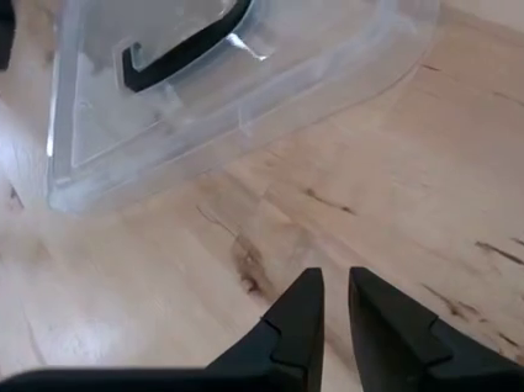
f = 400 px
Operator: Judging by the picture, is the gripper right of the black handle seen at (142, 79) or left of it?
Robot: Right
Operator: Do the gripper's fingertips sit within 0.1 m of the lid seen at (194, 78), measured in a straight line? Return a boolean.
Robot: False
Operator: Moving 0.4 m along the pointing direction, do the gripper's fingertips undershoot the black handle seen at (142, 79)? Return a boolean.
Robot: False
Operator: Which way in the image should the gripper move, vertically, to back off from the black handle seen at (142, 79)? Reply with up or down.
Robot: Down
